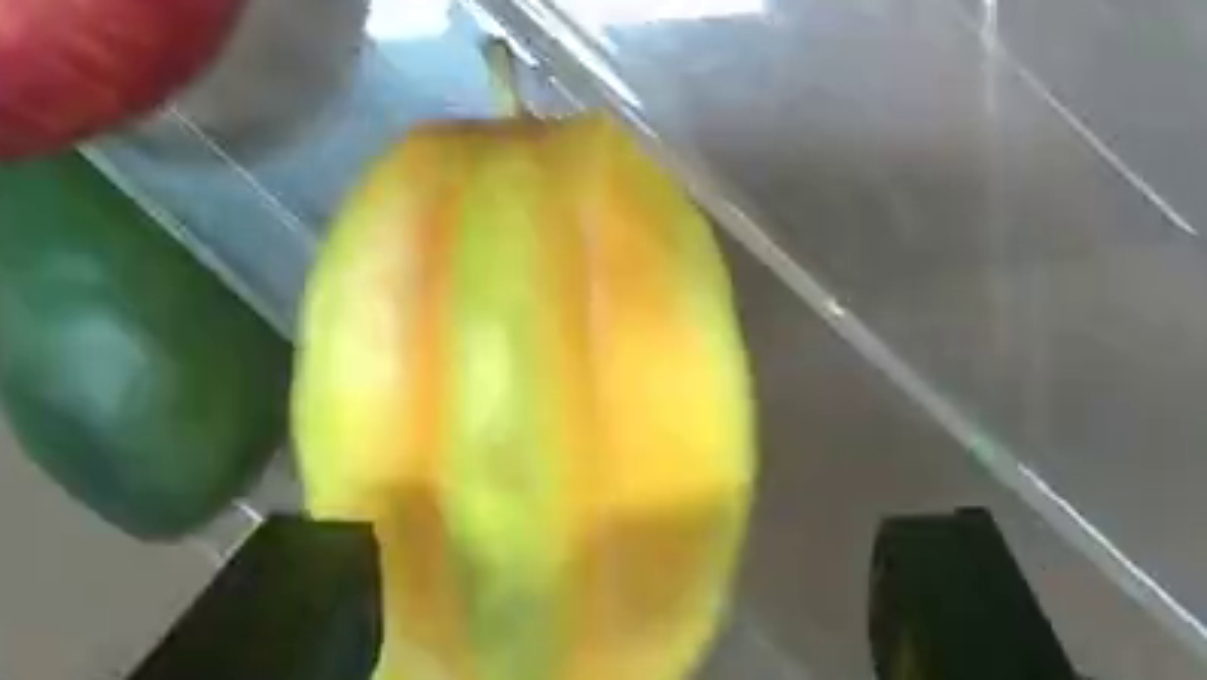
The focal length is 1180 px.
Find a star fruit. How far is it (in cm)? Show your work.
Location: (525, 422)
Endpoints: (304, 474), (751, 382)
Span in the image = √((751 - 304)² + (474 - 382)²) = 456 px
Actual span ≈ 7.1 cm
Distance from the camera = focal length · actual span / span in the image = 1180 · 7.1 / 456 = 18.4 cm
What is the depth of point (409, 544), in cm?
17.3
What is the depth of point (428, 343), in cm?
17.0
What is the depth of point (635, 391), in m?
0.17
